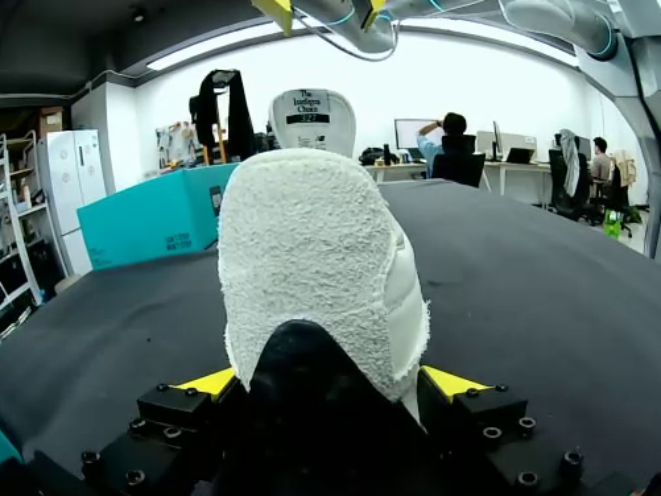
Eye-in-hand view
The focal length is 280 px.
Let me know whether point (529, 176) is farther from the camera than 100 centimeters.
yes
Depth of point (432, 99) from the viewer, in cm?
roughly 282.7 centimeters
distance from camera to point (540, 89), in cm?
roughly 261.3 centimeters
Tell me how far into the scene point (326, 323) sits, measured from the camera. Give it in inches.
roughly 2.8 inches
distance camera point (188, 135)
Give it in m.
roughly 2.978 meters
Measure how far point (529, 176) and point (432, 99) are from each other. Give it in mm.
roughly 1753 millimeters
